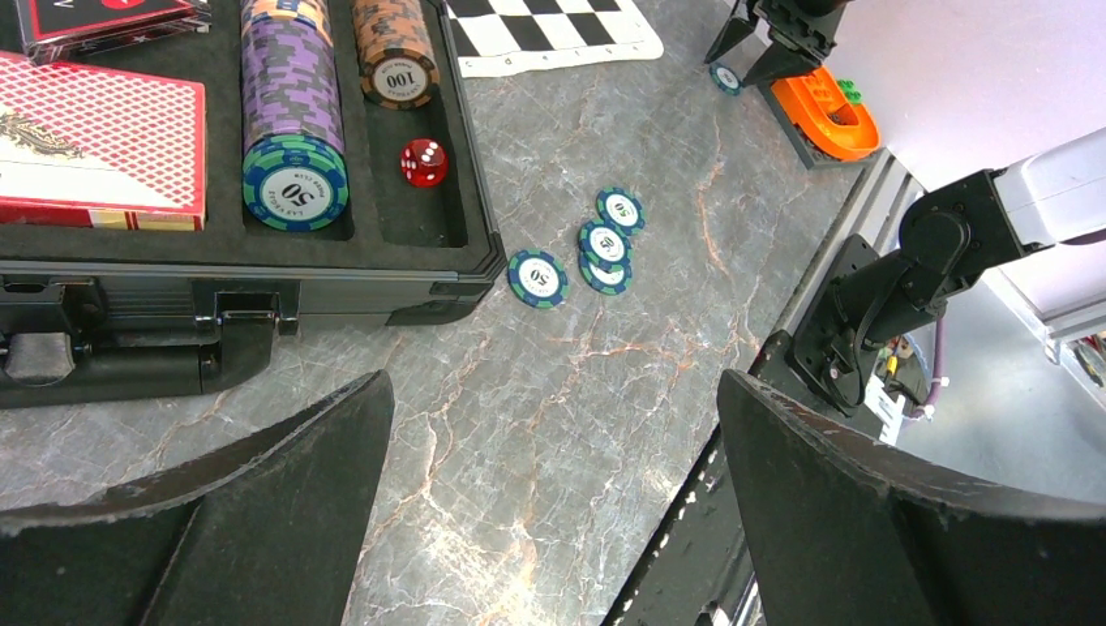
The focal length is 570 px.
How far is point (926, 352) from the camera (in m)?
0.518
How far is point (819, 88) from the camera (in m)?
0.591
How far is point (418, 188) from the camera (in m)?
0.289
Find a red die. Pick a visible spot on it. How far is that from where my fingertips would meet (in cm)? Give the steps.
Where the fingertips would meet: pixel (554, 385), depth ≈ 14.9 cm
Red die: pixel (424, 163), depth ≈ 27.8 cm
Ahead = object depth − fingertip depth = 27.8 − 14.9 = 12.9 cm
Right of the fingertips ≈ -6.6 cm
Down from the fingertips ≈ -9.3 cm
Total distance = √(ahead² + right² + down²) = √(12.9² + (-6.6)² + (-9.3)²) = 17.2 cm
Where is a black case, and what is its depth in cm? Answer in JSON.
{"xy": [171, 303], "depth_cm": 20.6}
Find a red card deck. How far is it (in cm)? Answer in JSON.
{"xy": [102, 127], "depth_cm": 19.7}
